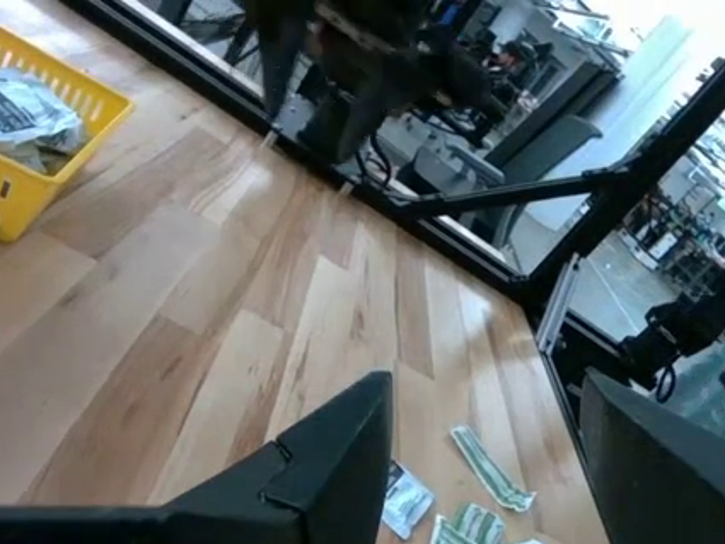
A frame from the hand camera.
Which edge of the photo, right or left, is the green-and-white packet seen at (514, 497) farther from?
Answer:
left
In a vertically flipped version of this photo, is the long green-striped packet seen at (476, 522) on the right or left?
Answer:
right
